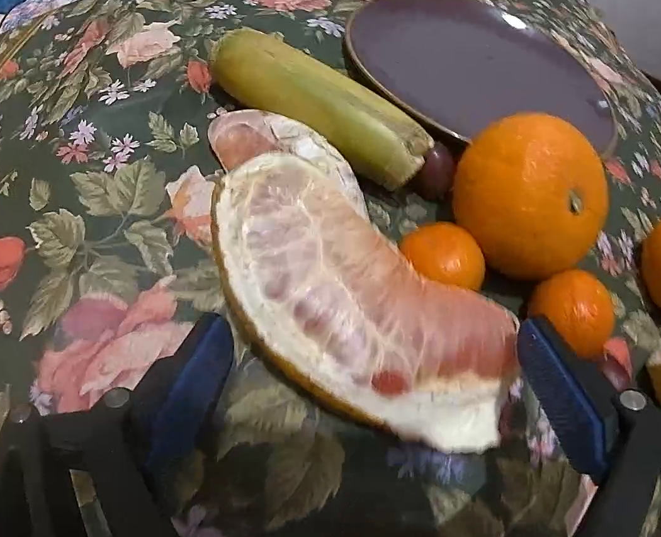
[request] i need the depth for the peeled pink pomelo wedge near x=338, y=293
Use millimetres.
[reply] 106 millimetres
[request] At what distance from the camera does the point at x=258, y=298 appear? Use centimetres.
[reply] 10.1 centimetres
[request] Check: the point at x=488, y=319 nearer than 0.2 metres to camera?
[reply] yes
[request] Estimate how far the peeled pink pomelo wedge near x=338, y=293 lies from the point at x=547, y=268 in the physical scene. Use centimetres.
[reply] 8.0 centimetres
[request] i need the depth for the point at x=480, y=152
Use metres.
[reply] 0.129 metres
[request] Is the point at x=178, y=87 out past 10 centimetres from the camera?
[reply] yes
